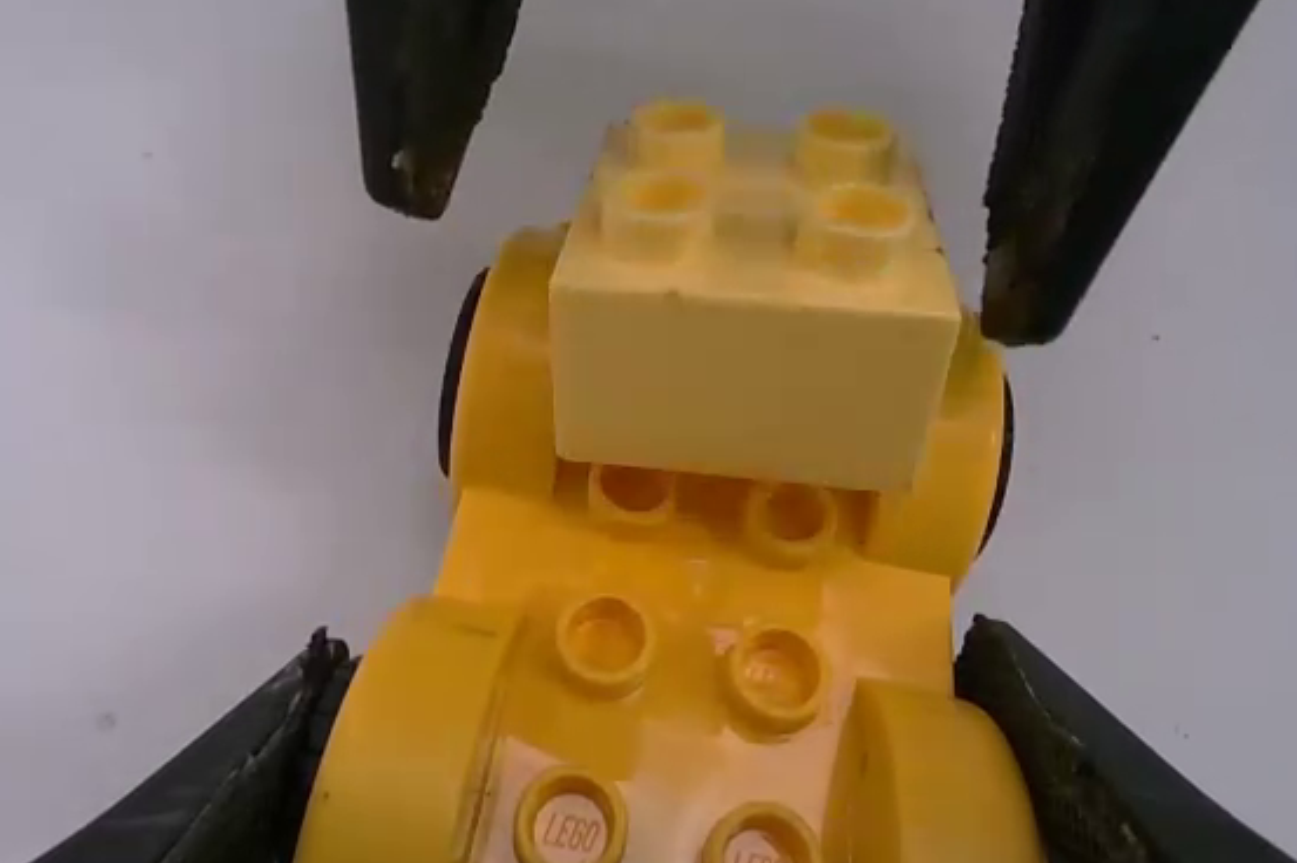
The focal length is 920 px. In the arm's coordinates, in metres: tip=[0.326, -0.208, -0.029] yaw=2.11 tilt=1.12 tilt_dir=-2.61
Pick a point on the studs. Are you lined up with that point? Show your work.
Studs: at (573, 831)
Going straight down, the gripper lands at: (618, 690)
Offset right in the image: about -0.004 m
Offset up in the image: about -0.015 m
Image right, in the arm's axes = (cos(yaw), sin(yaw)) = (cos(2.11), sin(2.11)) = (-0.513, 0.858)
Image up, in the arm's axes = (-sin(yaw), cos(yaw)) = (-0.858, -0.513)
Move = offset right * image right + offset up * image up = -0.004 * (-0.513, 0.858) + (-0.015) * (-0.858, -0.513) = (0.015, 0.004) m
Goal = tip + move = (0.326, -0.208) + (0.015, 0.004) = (0.341, -0.204) m
Distance to move = sqrt(0.015^2 + 0.004^2) = 0.016 m
Lined up (within 0.02 m)? 0.016 < 0.02, so yes
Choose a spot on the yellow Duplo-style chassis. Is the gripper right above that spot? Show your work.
Yellow Duplo-style chassis: at (737, 596)
Going straight down, the gripper lands at: (618, 690)
Offset right in the image: about 0.012 m
Offset up in the image: about 0.007 m
Image right, in the arm's axes = (cos(yaw), sin(yaw)) = (cos(2.11), sin(2.11)) = (-0.513, 0.858)
Image up, in the arm's axes = (-sin(yaw), cos(yaw)) = (-0.858, -0.513)
Move = offset right * image right + offset up * image up = 0.012 * (-0.513, 0.858) + 0.007 * (-0.858, -0.513) = (-0.012, 0.007) m
Goal = tip + move = (0.326, -0.208) + (-0.012, 0.007) = (0.314, -0.201) m
Distance to move = sqrt((-0.012)^2 + 0.007^2) = 0.014 m
Lined up (within 0.02 m)? 0.014 < 0.02, so yes
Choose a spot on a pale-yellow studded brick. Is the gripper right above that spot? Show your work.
Pale-yellow studded brick: at (751, 364)
Going straight down, the gripper lands at: (618, 690)
Offset right in the image: about 0.011 m
Offset up in the image: about 0.017 m
Image right, in the arm's axes = (cos(yaw), sin(yaw)) = (cos(2.11), sin(2.11)) = (-0.513, 0.858)
Image up, in the arm's axes = (-sin(yaw), cos(yaw)) = (-0.858, -0.513)
Move = offset right * image right + offset up * image up = 0.011 * (-0.513, 0.858) + 0.017 * (-0.858, -0.513) = (-0.020, 0.001) m
Goal = tip + move = (0.326, -0.208) + (-0.020, 0.001) = (0.306, -0.207) m
Distance to move = sqrt((-0.020)^2 + 0.001^2) = 0.02002 m
Lined up (within 0.02 m)? 0.02002 >= 0.02, so no
